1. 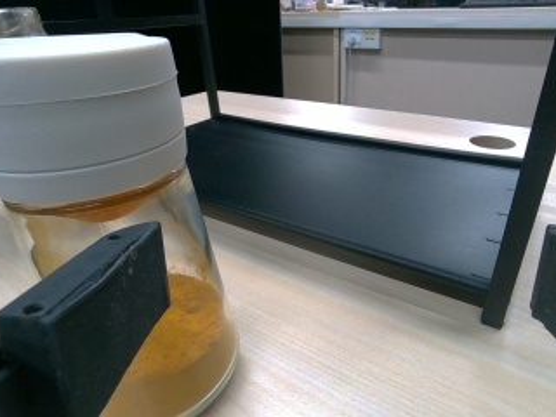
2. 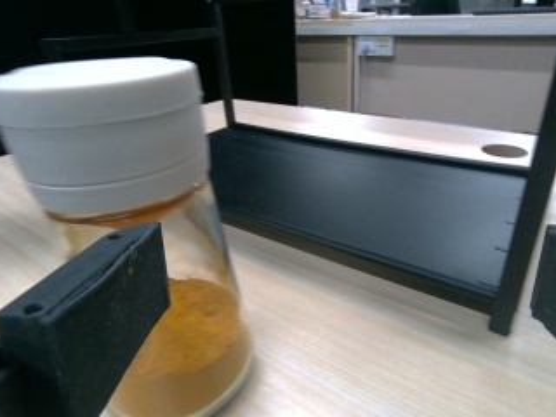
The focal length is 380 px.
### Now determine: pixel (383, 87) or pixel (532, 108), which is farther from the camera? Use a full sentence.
Comparing pixel (532, 108) and pixel (383, 87), the more distant object is pixel (383, 87).

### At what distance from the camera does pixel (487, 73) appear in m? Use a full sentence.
Looking through the camera, pixel (487, 73) is about 1.41 m away.

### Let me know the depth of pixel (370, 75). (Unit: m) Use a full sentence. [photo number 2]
The distance from the camera to pixel (370, 75) is 1.70 m.

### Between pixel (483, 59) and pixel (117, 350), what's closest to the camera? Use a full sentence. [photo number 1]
From the camera's viewpoint, the closer of pixel (483, 59) and pixel (117, 350) is pixel (117, 350).

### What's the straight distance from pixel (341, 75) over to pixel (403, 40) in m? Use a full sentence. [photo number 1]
Pixel (341, 75) and pixel (403, 40) sit about 0.33 m from each other.

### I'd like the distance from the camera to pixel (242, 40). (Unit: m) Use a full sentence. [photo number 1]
Pixel (242, 40) appears at a camera distance of 1.24 m.

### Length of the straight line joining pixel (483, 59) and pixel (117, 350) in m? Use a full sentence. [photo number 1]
From pixel (483, 59) to pixel (117, 350) it is 1.67 m.

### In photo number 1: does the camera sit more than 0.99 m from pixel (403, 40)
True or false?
true

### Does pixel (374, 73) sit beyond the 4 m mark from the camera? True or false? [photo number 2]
false

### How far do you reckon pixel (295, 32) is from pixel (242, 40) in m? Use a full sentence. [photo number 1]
As the crow flies, pixel (295, 32) to pixel (242, 40) is 0.64 m.

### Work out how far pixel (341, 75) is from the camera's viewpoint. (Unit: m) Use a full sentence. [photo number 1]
From where the picture was taken, pixel (341, 75) is about 1.75 m away.

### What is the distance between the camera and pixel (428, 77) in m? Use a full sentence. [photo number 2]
Looking through the camera, pixel (428, 77) is about 1.55 m away.

